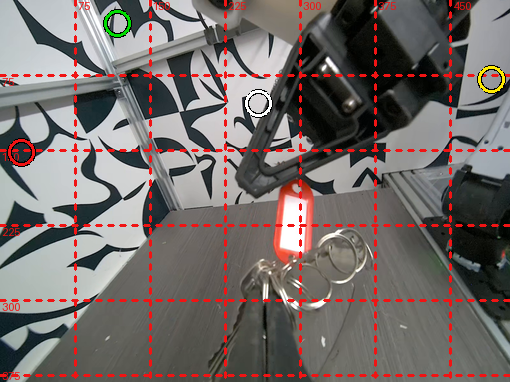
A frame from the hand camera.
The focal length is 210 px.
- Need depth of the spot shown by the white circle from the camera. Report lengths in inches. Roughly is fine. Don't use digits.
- Twenty-four inches.
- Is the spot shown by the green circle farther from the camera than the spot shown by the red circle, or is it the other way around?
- The spot shown by the green circle.
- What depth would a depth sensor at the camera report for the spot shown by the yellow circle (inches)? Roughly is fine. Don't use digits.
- Nineteen inches.
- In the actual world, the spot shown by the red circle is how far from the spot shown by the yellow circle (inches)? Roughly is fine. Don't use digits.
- Forty-one inches.
